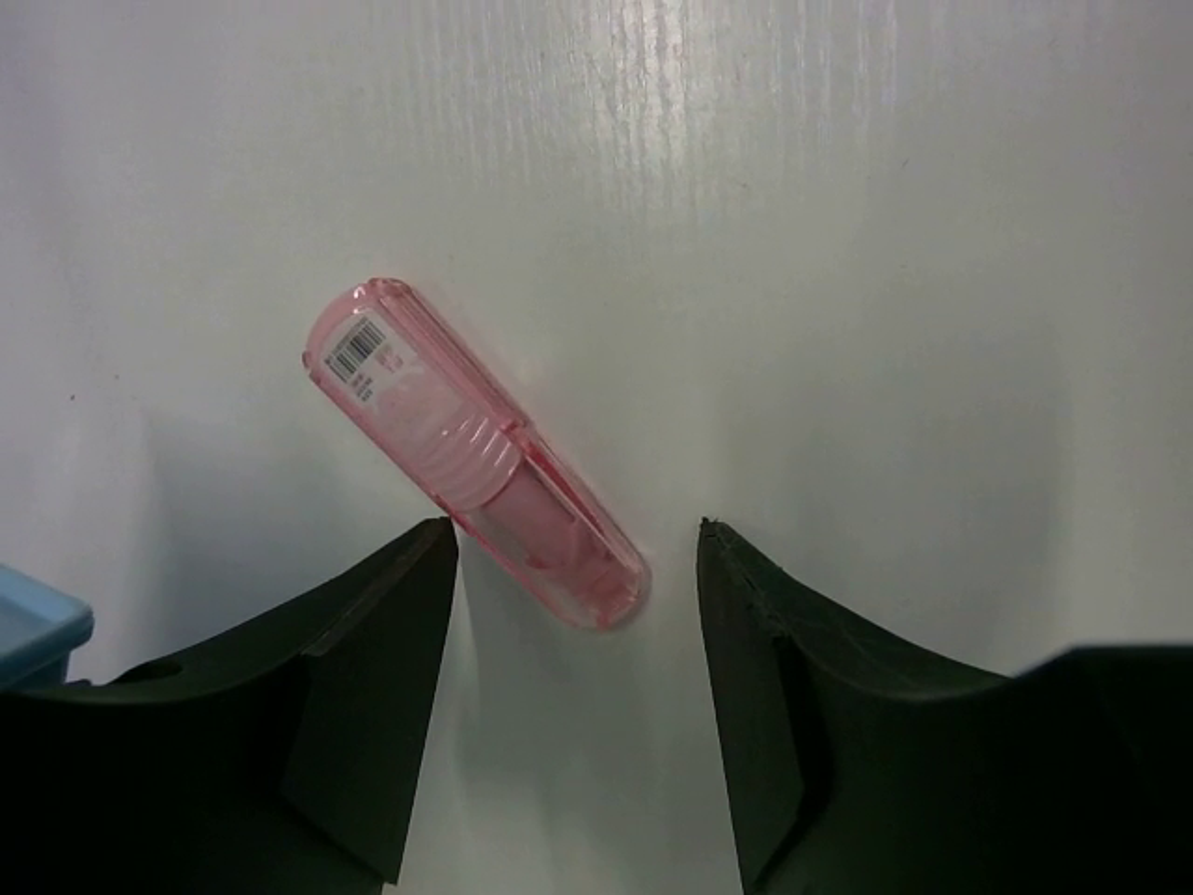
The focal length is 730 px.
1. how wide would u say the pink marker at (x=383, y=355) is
My estimate is 2.5 cm.
